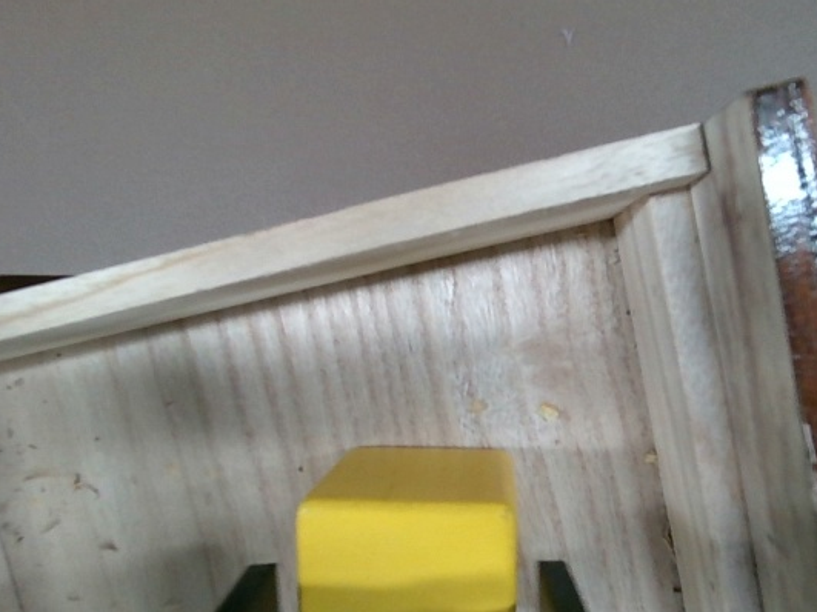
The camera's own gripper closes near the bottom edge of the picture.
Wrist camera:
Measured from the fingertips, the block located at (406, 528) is 0.039 m away.
